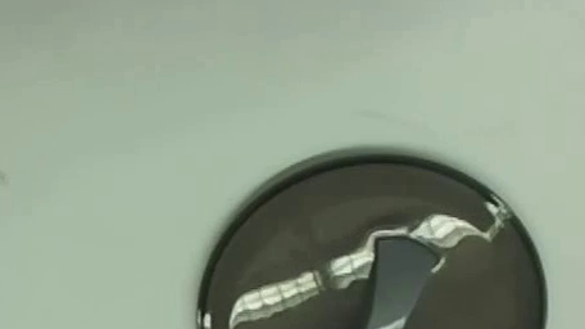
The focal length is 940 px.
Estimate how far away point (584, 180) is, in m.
0.292
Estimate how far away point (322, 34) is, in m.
0.277
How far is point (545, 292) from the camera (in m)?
0.304
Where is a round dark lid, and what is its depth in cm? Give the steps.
Location: (372, 296)
Edges: (199, 311), (544, 311)
Apparent size = 544 - 199 = 345 px
Real size ≈ 11.2 cm
Distance from the camera = focal length · real size / apparent size = 940 · 11.2 / 345 = 30.5 cm
